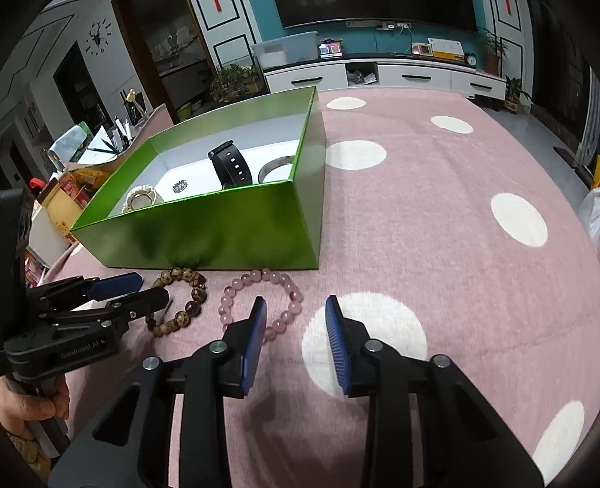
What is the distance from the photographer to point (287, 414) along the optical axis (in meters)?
0.101

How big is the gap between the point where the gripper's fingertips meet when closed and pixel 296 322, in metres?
0.014

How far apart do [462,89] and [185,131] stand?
1.987m

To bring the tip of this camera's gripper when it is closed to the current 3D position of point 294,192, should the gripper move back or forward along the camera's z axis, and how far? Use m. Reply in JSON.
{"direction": "back", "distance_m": 0.022}

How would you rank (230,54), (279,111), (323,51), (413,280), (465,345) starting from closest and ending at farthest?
(465,345) → (413,280) → (279,111) → (323,51) → (230,54)

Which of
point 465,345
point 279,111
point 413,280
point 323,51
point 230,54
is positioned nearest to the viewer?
point 465,345

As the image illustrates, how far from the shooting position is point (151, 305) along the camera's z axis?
0.145 m

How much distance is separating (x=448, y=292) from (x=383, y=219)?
0.251 feet

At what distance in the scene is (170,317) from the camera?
15.8 centimetres

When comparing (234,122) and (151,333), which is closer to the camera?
(151,333)

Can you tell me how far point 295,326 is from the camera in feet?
0.443

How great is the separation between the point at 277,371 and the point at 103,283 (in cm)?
16.7

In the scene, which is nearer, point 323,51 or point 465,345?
point 465,345

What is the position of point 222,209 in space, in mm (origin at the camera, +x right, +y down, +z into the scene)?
(-41, -19, 120)

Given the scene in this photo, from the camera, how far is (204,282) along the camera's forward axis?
6.74 inches

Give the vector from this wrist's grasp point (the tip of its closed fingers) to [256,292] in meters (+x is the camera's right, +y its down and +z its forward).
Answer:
(-0.029, -0.003, 0.028)

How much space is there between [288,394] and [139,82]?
291.6 centimetres

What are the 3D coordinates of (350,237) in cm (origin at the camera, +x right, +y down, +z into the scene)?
(4.0, -0.5, 16.9)

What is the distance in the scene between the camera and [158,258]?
0.176 metres

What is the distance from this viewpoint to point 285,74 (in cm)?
136.2

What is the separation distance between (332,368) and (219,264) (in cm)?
10.9

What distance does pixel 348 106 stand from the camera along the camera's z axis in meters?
0.346

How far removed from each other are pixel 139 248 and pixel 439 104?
501 mm

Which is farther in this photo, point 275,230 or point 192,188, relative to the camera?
point 192,188

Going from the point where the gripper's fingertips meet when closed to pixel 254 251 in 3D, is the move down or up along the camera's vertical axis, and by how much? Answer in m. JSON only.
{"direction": "up", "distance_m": 0.031}

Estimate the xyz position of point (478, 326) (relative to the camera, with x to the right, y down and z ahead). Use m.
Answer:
(0.111, 0.051, 0.102)

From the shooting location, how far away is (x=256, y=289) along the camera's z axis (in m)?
0.158
